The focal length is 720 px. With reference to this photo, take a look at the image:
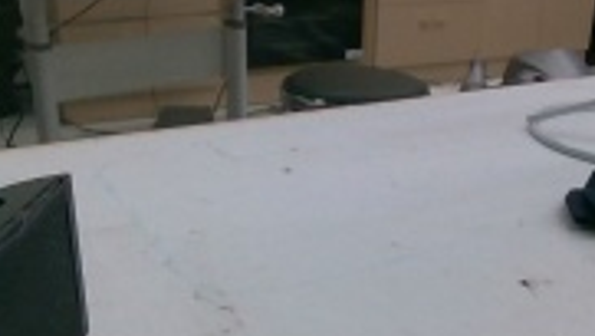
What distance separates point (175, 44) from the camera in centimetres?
203.0

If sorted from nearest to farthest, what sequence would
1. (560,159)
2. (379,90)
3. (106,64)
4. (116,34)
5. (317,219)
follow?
(317,219), (560,159), (379,90), (106,64), (116,34)

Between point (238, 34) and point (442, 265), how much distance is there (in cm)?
185.9

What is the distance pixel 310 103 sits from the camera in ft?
4.665

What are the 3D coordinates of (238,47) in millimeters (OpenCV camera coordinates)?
(-170, -348, 2092)

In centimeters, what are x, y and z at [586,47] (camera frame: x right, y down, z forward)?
(143.5, -59.4, 348.2)

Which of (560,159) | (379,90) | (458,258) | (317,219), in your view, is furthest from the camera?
(379,90)

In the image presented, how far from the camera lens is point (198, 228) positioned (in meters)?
0.320

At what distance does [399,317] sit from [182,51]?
6.163ft

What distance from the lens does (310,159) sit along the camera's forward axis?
1.327 feet

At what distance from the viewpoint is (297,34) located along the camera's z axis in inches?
113.73

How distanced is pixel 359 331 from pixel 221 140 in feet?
0.712

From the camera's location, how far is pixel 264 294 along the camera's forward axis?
266 millimetres

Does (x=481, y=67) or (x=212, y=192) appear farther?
(x=481, y=67)

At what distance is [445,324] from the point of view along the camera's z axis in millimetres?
247

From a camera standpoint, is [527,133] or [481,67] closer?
[527,133]

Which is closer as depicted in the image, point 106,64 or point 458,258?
point 458,258

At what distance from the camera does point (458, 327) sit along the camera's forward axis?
244mm

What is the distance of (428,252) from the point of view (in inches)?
11.80

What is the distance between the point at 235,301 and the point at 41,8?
5.283ft

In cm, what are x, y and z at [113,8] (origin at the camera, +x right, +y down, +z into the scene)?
(-63.6, -55.2, 250.8)

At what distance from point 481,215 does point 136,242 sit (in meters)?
0.158

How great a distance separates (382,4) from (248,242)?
2790 millimetres
